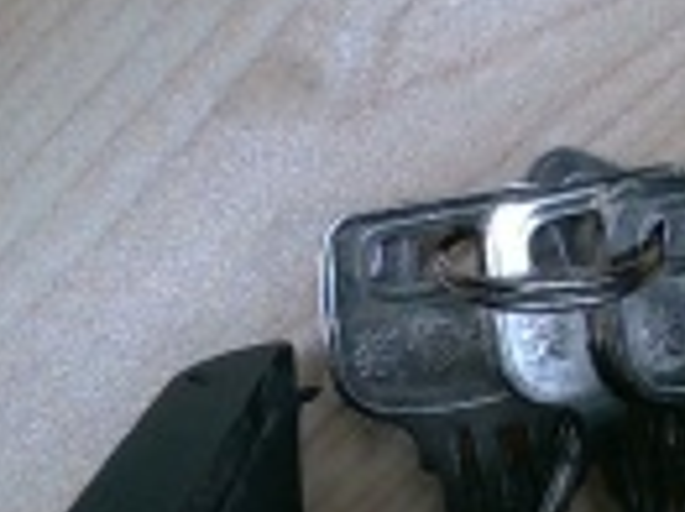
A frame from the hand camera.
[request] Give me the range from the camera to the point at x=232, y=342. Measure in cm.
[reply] 11.1 cm
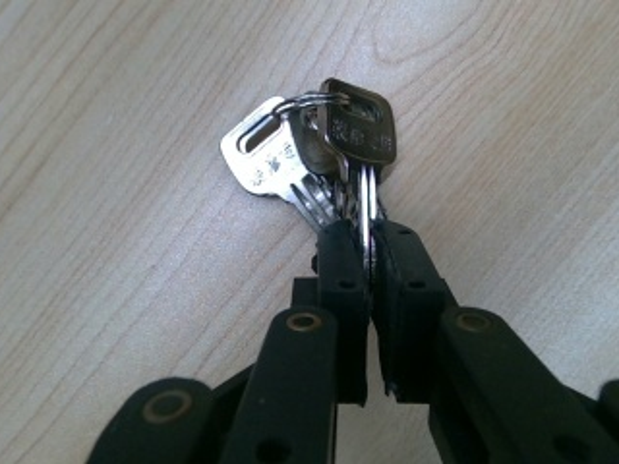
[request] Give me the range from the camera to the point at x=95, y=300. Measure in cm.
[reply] 12.2 cm
